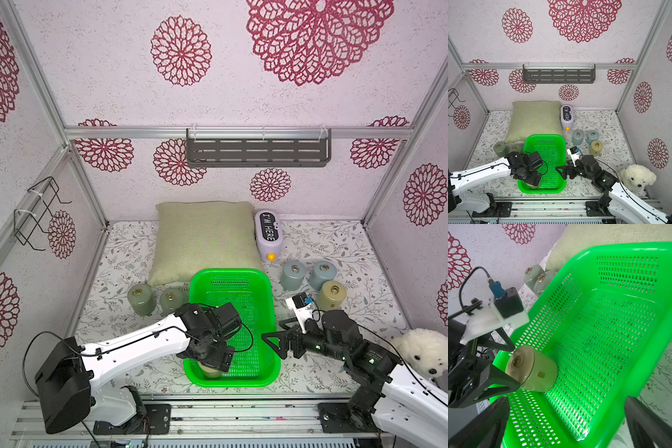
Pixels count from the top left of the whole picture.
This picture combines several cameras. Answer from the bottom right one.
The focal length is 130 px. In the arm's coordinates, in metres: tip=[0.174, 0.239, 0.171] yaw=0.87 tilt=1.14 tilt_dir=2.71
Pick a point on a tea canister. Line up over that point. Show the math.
Tea canister: pixel (538, 375)
Going straight down, the gripper lands at: (616, 417)
Error right in the image ≈ -0.119 m
Error up in the image ≈ 0.063 m
Image right, in the arm's axes = (cos(yaw), sin(yaw)) = (cos(0.87), sin(0.87)) = (0.645, 0.764)
Image up, in the arm's axes = (-sin(yaw), cos(yaw)) = (-0.764, 0.645)
Move = error right * image right + error up * image up = -0.119 * (0.645, 0.764) + 0.063 * (-0.764, 0.645) = (-0.125, -0.050) m
New position = tip + move = (0.174, 0.239) + (-0.125, -0.050) = (0.049, 0.189) m
Distance to move = sqrt((-0.125)^2 + (-0.050)^2) = 0.135 m
Lined up to begin with (within 0.02 m)? 0.135 >= 0.02, so no
